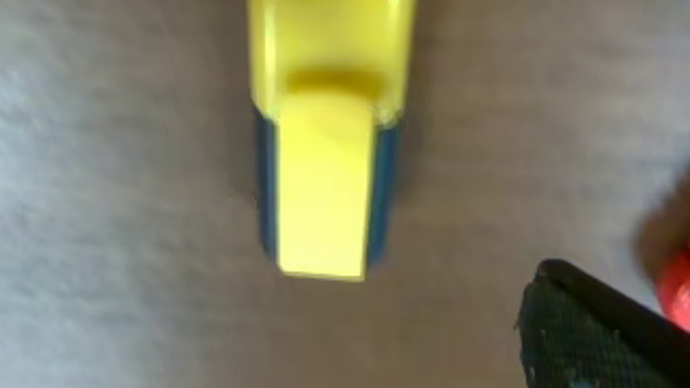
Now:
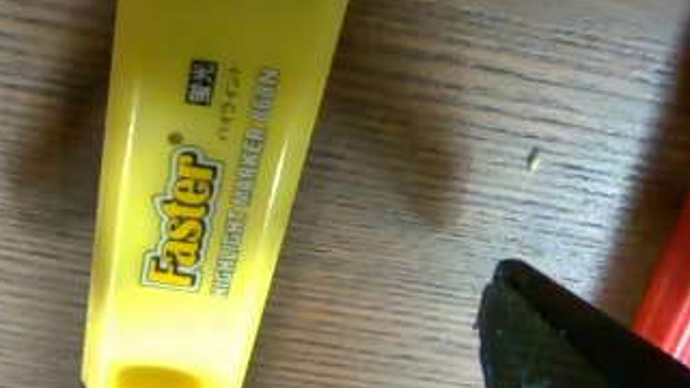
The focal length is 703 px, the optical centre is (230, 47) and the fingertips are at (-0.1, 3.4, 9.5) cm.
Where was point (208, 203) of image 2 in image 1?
out of view
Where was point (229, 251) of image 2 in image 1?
out of view
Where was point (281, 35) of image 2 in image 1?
out of view
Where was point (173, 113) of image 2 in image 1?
out of view
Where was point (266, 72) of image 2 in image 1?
out of view
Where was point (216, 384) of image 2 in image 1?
[377, 78]
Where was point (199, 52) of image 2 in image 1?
out of view
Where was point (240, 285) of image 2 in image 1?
out of view
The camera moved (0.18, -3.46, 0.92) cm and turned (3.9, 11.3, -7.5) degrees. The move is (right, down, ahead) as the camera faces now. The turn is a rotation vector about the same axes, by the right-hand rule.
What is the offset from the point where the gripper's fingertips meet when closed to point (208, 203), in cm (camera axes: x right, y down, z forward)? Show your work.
In image 1: out of view, so can't triangulate
Depth by eye ≈ 8.6 cm
Right of the camera = (x − centre x) × depth / focal length = (208 − 230) × 8.6 / 703 = -0.3 cm
Down from the camera = (y − centre y) × depth / focal length = (203 − 47) × 8.6 / 703 = 1.9 cm
From the fingertips = (right, down, depth) − fingertips = (-0.3, 1.9, 8.6) − (-0.1, 3.4, 9.5) = (-0.2, -1.5, -0.9) cm
Between the fingers? maybe
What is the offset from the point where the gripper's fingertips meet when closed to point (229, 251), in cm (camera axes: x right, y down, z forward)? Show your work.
In image 1: out of view, so can't triangulate
Depth by eye ≈ 9.0 cm
Right of the camera = (x − centre x) × depth / focal length = (229 − 230) × 9.0 / 703 = 0.0 cm
Down from the camera = (y − centre y) × depth / focal length = (251 − 47) × 9.0 / 703 = 2.6 cm
From the fingertips = (right, down, depth) − fingertips = (0.0, 2.6, 9.0) − (-0.1, 3.4, 9.5) = (0.1, -0.8, -0.5) cm
Between the fingers? yes
